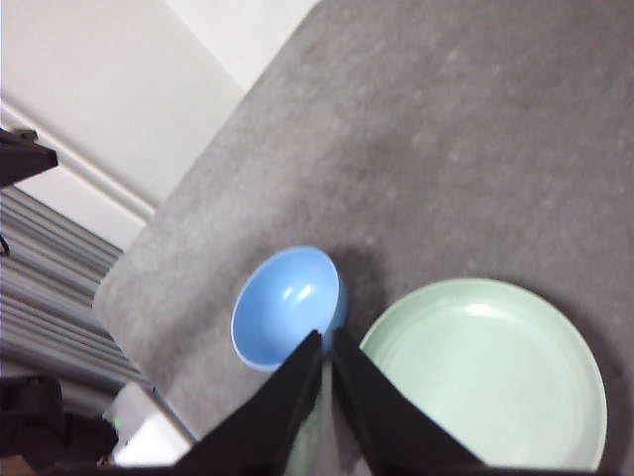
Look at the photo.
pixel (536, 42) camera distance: 53.4cm
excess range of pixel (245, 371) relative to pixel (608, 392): 19.4cm
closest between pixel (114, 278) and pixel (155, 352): pixel (155, 352)
